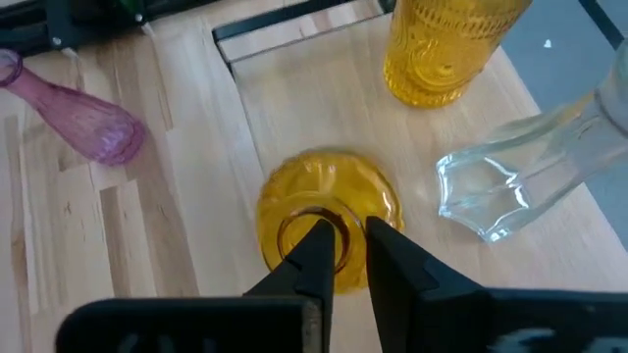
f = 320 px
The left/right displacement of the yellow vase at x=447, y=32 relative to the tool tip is 0.05 metres right.
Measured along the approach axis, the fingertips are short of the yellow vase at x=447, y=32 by 0.08 metres.
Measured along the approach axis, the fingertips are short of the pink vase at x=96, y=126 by 0.24 metres.
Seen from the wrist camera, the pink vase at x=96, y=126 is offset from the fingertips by 0.25 metres left.
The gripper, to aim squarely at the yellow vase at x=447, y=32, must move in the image up.
